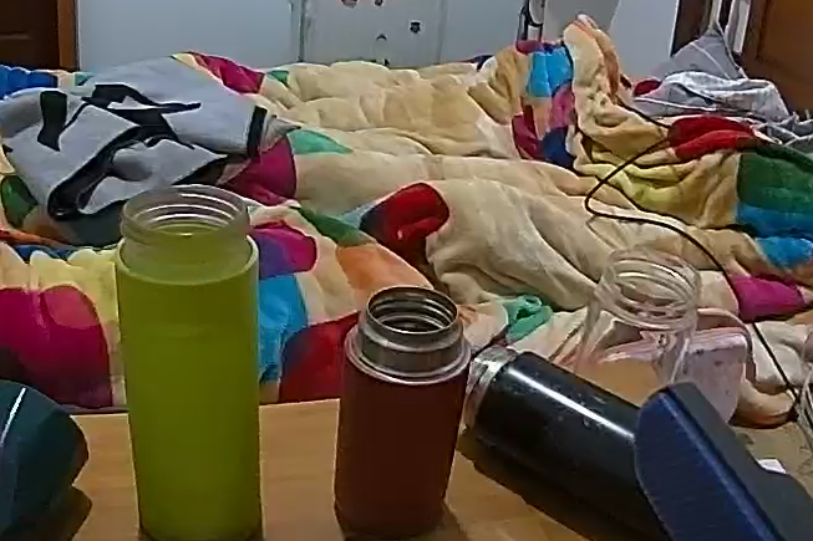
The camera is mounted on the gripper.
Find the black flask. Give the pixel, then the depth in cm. column 555, row 434, 38.8 cm
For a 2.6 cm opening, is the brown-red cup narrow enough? no
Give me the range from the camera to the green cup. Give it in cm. 31.5
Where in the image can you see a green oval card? not found
